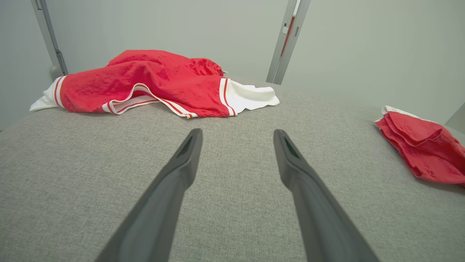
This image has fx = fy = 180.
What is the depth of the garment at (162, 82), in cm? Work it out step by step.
True size ≈ 37.0 cm
Endpoints: (57, 78), (272, 88)
Apparent size = √((272 - 57)² + (88 - 78)²) = 215 px
Depth = focal length · true size / apparent size = 180 · 37.0 / 215 = 31.0 cm
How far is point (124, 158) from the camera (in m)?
0.213
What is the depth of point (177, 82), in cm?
32.7
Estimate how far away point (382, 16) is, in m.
0.652
